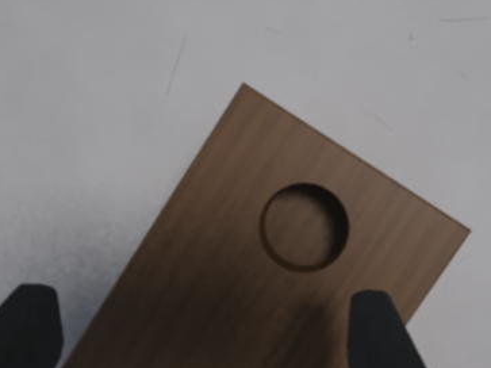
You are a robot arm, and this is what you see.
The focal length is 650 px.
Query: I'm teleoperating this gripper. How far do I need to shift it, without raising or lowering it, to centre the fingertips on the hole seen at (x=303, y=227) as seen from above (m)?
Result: 0.02
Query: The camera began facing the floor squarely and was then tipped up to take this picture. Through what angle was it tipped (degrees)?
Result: 7
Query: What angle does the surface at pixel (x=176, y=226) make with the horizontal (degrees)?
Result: 0
